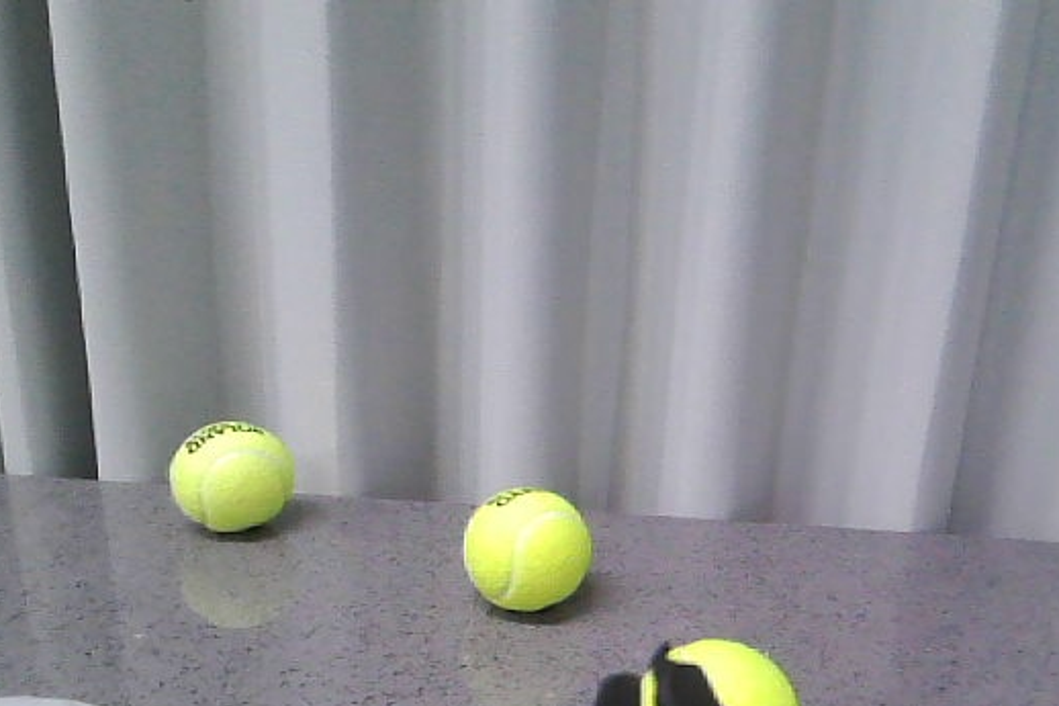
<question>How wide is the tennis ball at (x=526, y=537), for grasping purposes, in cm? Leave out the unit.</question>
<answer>6.7</answer>
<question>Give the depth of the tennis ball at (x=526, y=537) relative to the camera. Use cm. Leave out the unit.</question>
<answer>51.6</answer>
